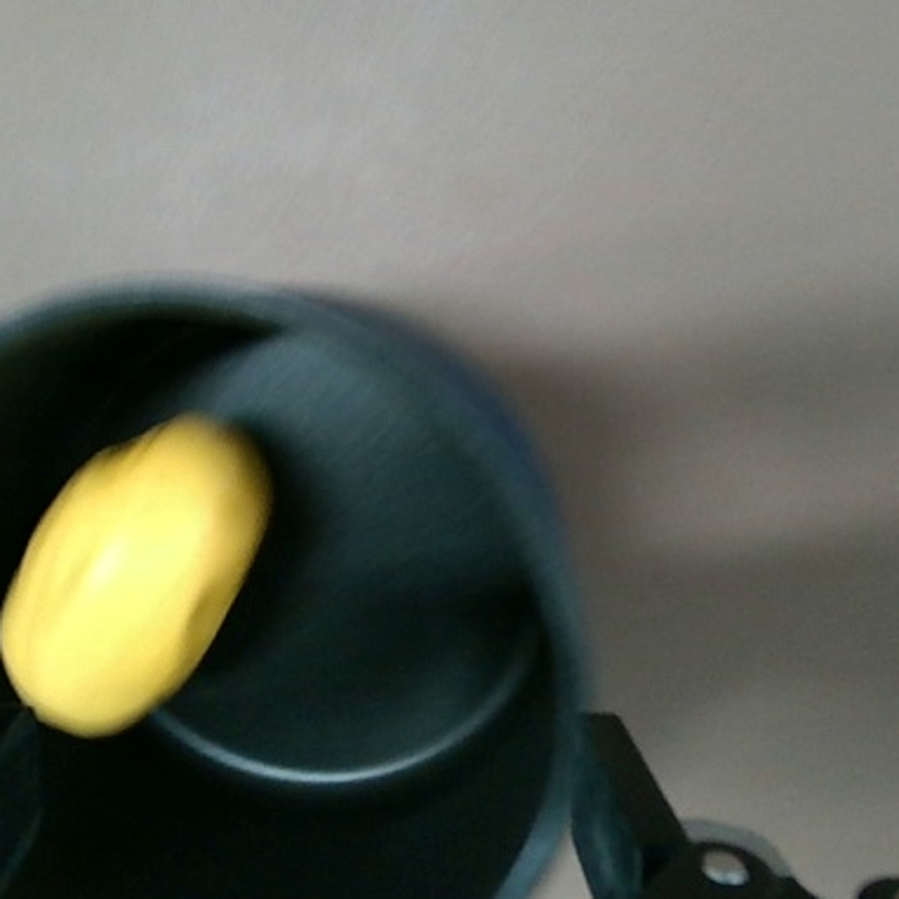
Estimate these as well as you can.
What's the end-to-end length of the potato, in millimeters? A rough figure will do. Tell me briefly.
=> My estimate is 81 mm.
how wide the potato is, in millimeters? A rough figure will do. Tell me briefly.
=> Approximately 50 mm.
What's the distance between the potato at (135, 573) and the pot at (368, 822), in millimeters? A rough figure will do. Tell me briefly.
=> About 92 mm apart.
